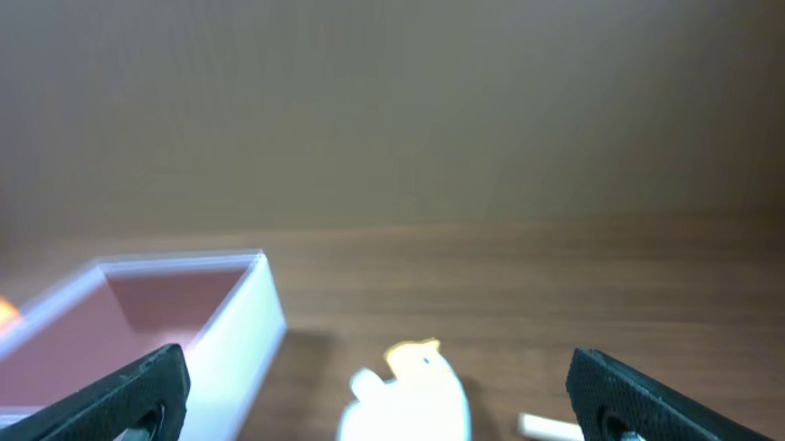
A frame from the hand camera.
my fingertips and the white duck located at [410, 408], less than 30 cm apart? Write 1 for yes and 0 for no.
1
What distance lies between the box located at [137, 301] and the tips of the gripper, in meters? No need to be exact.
0.44 m.
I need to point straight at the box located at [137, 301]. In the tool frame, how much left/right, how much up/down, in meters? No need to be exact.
Left 0.28 m and down 0.19 m.
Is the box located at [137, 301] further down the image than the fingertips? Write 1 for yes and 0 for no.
0.
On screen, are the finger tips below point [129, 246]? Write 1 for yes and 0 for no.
1.
